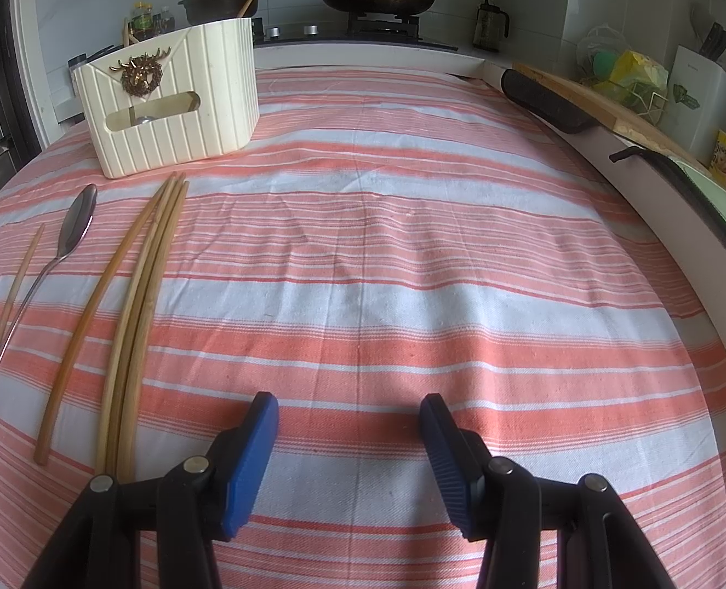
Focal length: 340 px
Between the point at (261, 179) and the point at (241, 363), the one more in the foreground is the point at (241, 363).
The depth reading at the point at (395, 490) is 99 mm.
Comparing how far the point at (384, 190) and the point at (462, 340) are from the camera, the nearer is the point at (462, 340).
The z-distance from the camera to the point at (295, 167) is 238 mm.
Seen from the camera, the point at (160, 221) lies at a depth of 187 mm.
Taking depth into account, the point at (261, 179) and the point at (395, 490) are 215 mm apart.
